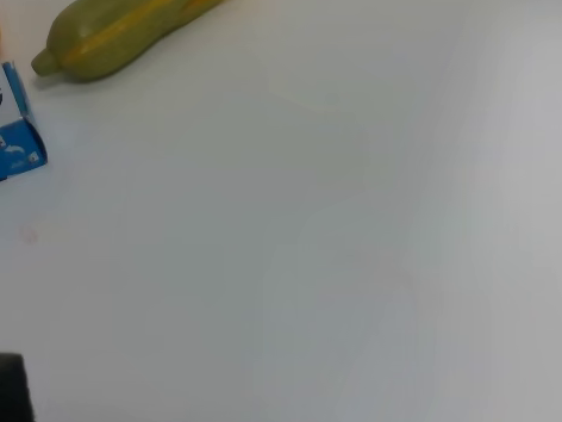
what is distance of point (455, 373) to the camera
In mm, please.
375
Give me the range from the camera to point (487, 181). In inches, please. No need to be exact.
18
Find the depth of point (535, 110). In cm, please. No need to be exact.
48
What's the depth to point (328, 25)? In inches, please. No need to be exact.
22
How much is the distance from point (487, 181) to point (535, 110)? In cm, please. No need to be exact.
7
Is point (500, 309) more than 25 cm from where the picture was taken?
yes
